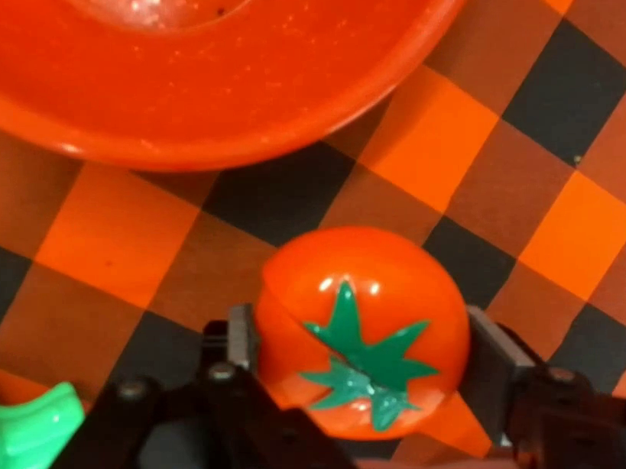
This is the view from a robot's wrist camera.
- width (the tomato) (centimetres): 5.6
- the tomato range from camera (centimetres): 14.6
